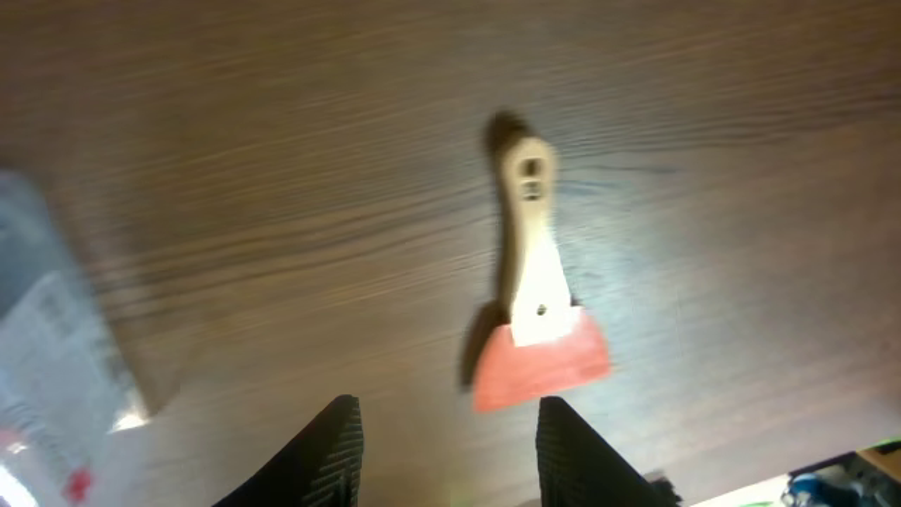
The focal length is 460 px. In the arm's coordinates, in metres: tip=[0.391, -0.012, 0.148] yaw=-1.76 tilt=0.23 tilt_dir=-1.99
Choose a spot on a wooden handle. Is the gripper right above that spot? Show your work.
Wooden handle: at (537, 302)
Going straight down, the gripper lands at: (379, 180)
Gap right in the picture ≈ 0.086 m
Gap up in the picture ≈ -0.075 m
Picture right, in the arm's axes = (cos(yaw), sin(yaw)) = (cos(-1.76), sin(-1.76)) = (-0.188, -0.982)
Picture up, in the arm's axes = (-sin(yaw), cos(yaw)) = (0.982, -0.188)
Move = gap right × picture right + gap up × picture up = 0.086 × (-0.188, -0.982) + (-0.075) × (0.982, -0.188) = (-0.090, -0.070) m
Target = tip + move = (0.391, -0.012) + (-0.090, -0.070) = (0.301, -0.082) m
Length of the move = √((-0.090)² + (-0.070)²) = 0.114 m
Lined up (within 0.02 m)? 0.114 ≥ 0.02, so no
